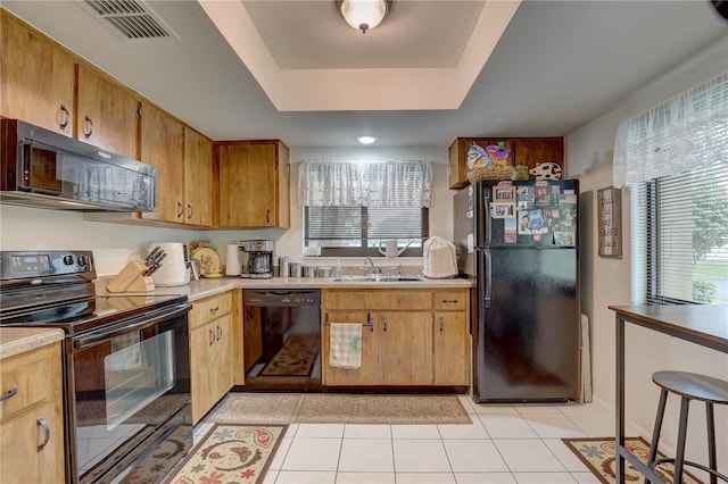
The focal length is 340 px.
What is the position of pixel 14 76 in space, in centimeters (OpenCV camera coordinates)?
(-140, -66, 137)

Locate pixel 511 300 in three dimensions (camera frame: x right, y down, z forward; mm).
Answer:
(1073, 427, 2486)

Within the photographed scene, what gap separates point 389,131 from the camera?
2.74m

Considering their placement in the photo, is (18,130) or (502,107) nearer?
(18,130)

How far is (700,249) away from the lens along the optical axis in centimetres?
178

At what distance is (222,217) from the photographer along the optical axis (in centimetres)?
302

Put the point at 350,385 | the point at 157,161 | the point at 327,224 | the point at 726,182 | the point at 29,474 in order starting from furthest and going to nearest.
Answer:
1. the point at 327,224
2. the point at 350,385
3. the point at 157,161
4. the point at 726,182
5. the point at 29,474

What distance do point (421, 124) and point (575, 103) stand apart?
101 centimetres

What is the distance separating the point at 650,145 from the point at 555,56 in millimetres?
810

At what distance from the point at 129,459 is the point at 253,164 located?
225 cm

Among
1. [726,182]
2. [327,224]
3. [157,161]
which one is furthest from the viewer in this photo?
[327,224]

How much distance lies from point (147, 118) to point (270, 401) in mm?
2142

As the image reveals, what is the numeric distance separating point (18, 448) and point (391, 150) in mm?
3006

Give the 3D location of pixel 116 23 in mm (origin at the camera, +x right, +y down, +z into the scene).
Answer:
(-1022, -904, 1409)

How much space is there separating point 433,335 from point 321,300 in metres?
0.92

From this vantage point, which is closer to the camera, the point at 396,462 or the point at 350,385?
the point at 396,462

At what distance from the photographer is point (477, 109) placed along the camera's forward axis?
230 centimetres

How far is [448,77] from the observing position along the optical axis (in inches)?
90.5

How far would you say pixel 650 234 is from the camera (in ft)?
6.91

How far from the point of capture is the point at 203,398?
222 centimetres

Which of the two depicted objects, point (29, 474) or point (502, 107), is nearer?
point (29, 474)

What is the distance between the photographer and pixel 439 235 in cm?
329

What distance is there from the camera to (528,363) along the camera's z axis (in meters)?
2.50
